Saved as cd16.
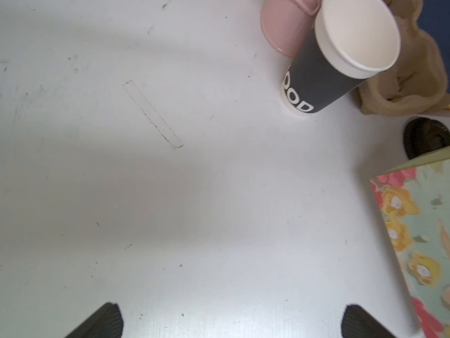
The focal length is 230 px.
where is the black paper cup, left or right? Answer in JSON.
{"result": "right"}
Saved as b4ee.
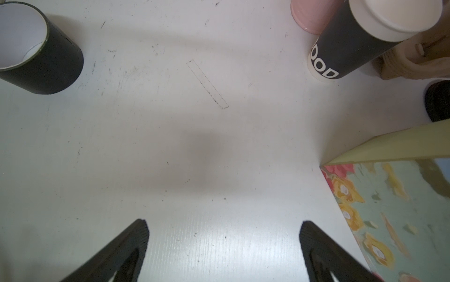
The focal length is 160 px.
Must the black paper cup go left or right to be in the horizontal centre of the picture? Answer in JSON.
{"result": "right"}
